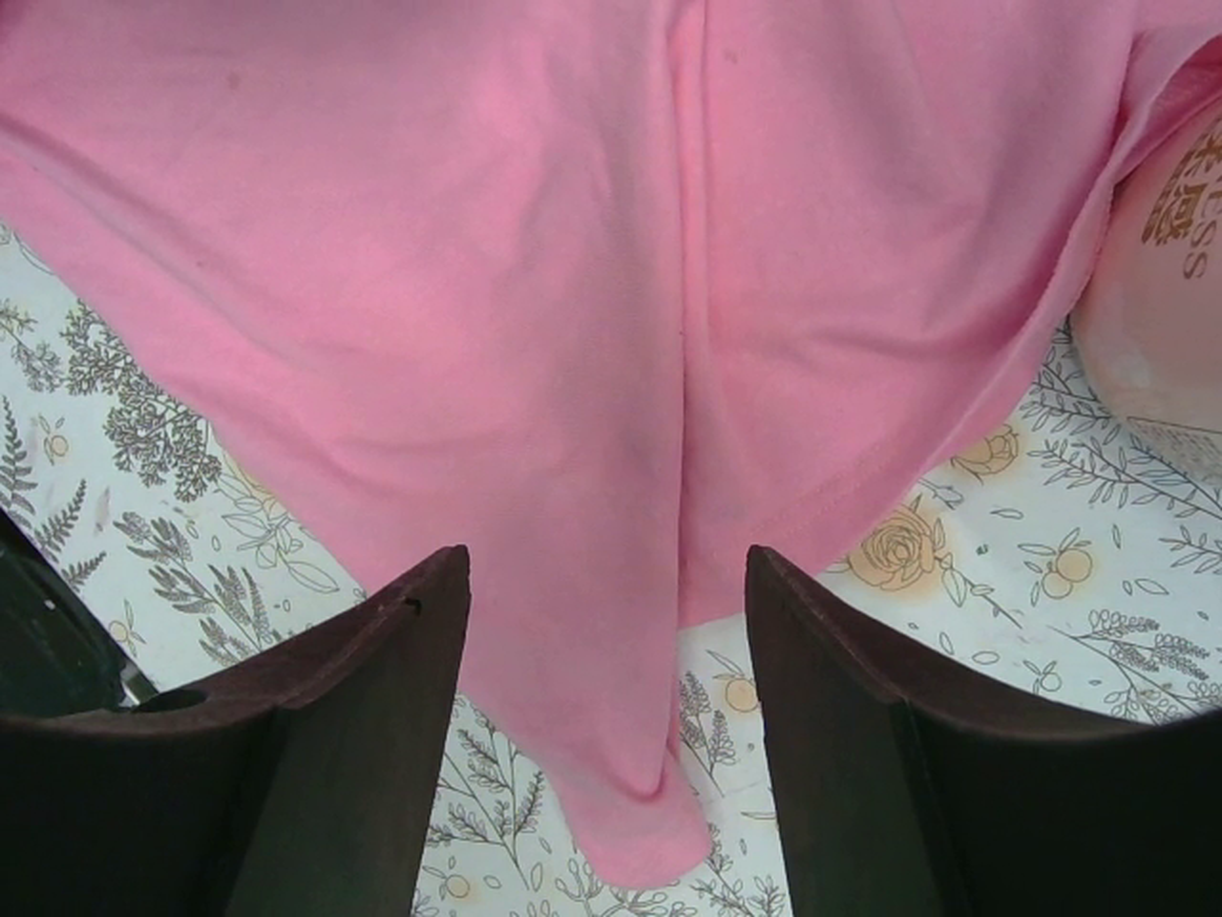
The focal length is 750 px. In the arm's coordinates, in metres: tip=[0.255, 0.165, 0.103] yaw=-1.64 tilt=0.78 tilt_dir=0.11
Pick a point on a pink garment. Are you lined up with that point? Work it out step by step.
Pink garment: pixel (608, 295)
Where the gripper would land if lowered straight down: (650, 506)
Gap right in the image ≈ -0.014 m
Gap up in the image ≈ 0.061 m
Image right, in the arm's axes = (cos(yaw), sin(yaw)) = (cos(-1.64), sin(-1.64)) = (-0.069, -0.998)
Image up, in the arm's axes = (-sin(yaw), cos(yaw)) = (0.998, -0.069)
Move = gap right × image right + gap up × image up = -0.014 × (-0.069, -0.998) + 0.061 × (0.998, -0.069) = (0.062, 0.010) m
Target = tip + move = (0.255, 0.165) + (0.062, 0.010) = (0.317, 0.175) m
Length of the move = √(0.062² + 0.010²) = 0.063 m
Lined up (within 0.02 m)? 0.063 ≥ 0.02, so no
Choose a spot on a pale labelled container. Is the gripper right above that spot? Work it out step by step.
Pale labelled container: pixel (1148, 319)
Where the gripper would land if lowered straight down: (650, 506)
Gap right in the image ≈ 0.116 m
Gap up in the image ≈ 0.050 m
Image right, in the arm's axes = (cos(yaw), sin(yaw)) = (cos(-1.64), sin(-1.64)) = (-0.069, -0.998)
Image up, in the arm's axes = (-sin(yaw), cos(yaw)) = (0.998, -0.069)
Move = gap right × image right + gap up × image up = 0.116 × (-0.069, -0.998) + 0.050 × (0.998, -0.069) = (0.042, -0.119) m
Target = tip + move = (0.255, 0.165) + (0.042, -0.119) = (0.297, 0.046) m
Length of the move = √(0.042² + (-0.119)²) = 0.126 m
Lined up (within 0.02 m)? 0.126 ≥ 0.02, so no
